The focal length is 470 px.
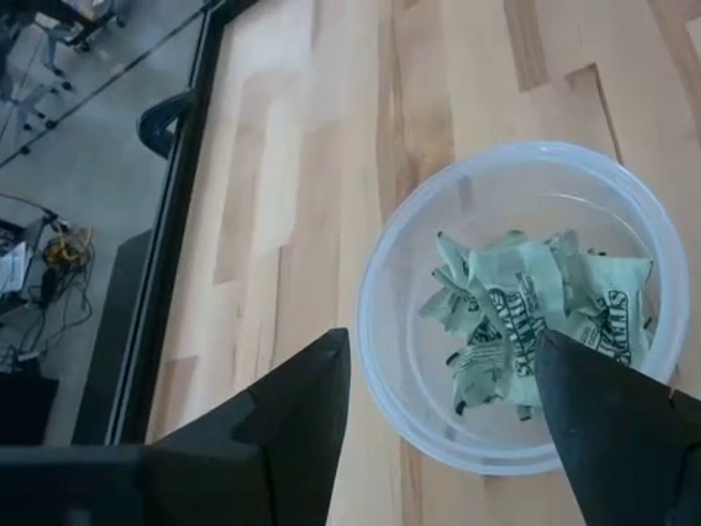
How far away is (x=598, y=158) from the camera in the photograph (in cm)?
13.6

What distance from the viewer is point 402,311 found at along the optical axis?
18.7cm

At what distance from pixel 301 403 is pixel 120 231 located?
108.88 inches

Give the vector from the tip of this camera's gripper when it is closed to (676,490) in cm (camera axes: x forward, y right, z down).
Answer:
(-5.2, 2.0, 0.9)

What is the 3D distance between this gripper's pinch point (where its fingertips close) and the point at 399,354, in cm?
7.0

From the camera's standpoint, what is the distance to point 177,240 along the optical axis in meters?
0.440

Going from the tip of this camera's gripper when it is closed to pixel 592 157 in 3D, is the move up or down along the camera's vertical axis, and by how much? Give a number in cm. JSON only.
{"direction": "up", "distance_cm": 5.3}

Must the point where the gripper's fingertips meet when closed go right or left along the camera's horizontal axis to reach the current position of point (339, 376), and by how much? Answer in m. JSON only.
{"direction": "left", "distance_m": 0.024}

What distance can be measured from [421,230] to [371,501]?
0.146 metres

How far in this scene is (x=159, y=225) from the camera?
445 millimetres

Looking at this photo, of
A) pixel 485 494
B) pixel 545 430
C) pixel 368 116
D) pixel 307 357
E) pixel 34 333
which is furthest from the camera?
pixel 34 333

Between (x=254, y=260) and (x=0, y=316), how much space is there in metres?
3.240

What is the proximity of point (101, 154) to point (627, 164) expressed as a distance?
3.441 metres

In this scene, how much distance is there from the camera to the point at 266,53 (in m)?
0.473

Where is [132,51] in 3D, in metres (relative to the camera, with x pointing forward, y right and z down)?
(3.504, -1.525, -1.488)

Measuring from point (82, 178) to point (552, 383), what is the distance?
3572 mm

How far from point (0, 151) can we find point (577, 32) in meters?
4.575

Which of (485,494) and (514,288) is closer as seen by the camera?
(514,288)

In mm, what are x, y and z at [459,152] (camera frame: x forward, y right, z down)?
(281, 66, -67)

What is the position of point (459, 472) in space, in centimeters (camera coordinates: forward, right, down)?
(21.4, 5.1, 9.7)

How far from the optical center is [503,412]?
6.67 inches

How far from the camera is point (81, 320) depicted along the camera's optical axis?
8.124 ft

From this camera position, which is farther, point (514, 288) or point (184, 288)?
point (184, 288)

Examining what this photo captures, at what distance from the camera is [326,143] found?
0.365 meters

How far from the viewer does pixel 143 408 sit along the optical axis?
0.378 m

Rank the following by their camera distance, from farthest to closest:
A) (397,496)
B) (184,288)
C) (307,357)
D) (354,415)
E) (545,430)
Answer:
(184,288) → (354,415) → (397,496) → (545,430) → (307,357)
